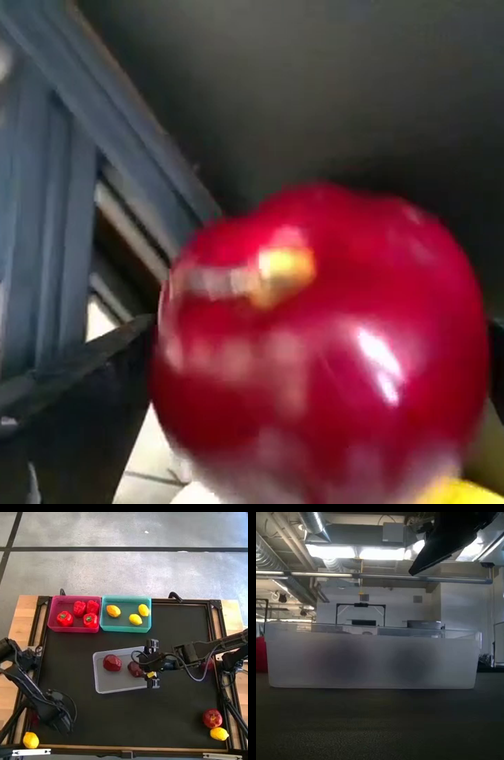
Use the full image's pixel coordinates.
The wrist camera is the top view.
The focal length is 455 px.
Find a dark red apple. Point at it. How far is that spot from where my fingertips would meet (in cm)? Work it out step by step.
Where the fingertips would meet: pixel (305, 337), depth ≈ 11.0 cm
Dark red apple: pixel (322, 337), depth ≈ 7.3 cm
Ahead = object depth - fingertip depth = 7.3 - 11.0 = -3.7 cm
Right of the fingertips ≈ 0.0 cm
Down from the fingertips ≈ -0.6 cm
Total distance = √(ahead² + right² + down²) = √((-3.7)² + 0.0² + (-0.6)²) = 3.7 cm
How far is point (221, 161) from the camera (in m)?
0.142
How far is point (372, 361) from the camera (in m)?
0.072
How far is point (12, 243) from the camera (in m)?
0.107
